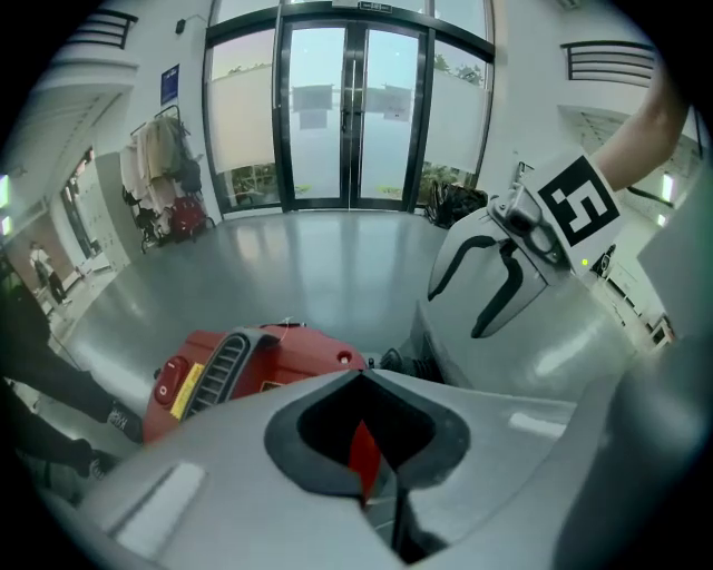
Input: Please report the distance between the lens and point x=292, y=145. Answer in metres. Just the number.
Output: 1.387
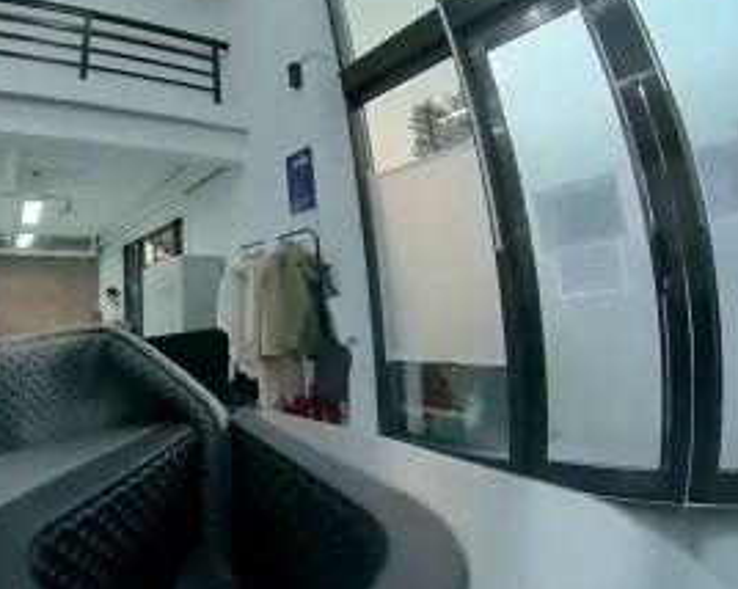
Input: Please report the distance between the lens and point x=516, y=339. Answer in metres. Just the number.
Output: 2.081
